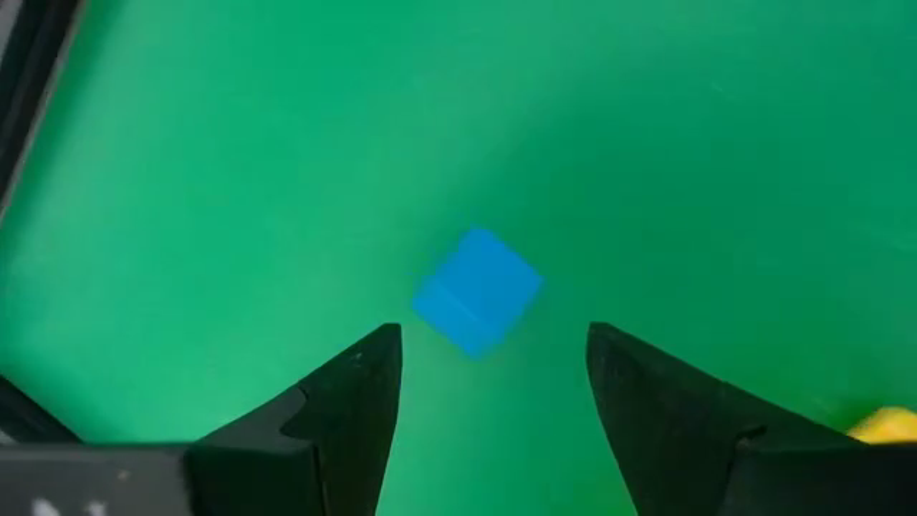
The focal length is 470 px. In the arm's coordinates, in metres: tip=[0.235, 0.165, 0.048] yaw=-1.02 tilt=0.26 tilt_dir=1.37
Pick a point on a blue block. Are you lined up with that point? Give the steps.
Blue block: pixel (473, 300)
Spot straight below the gripper: (519, 299)
Offset right in the picture ≈ -0.014 m
Offset up in the picture ≈ 0.000 m
Picture right, in the arm's axes = (cos(yaw), sin(yaw)) = (cos(-1.02), sin(-1.02)) = (0.523, -0.852)
Picture up, in the arm's axes = (-sin(yaw), cos(yaw)) = (0.852, 0.523)
Move = offset right * picture right + offset up * picture up = -0.014 * (0.523, -0.852) + 0.000 * (0.852, 0.523) = (-0.007, 0.012) m
New position = tip + move = (0.235, 0.165) + (-0.007, 0.012) = (0.228, 0.177) m
Distance to move = sqrt((-0.007)^2 + 0.012^2) = 0.014 m
Lined up (within 0.02 m)? 0.014 < 0.02, so yes
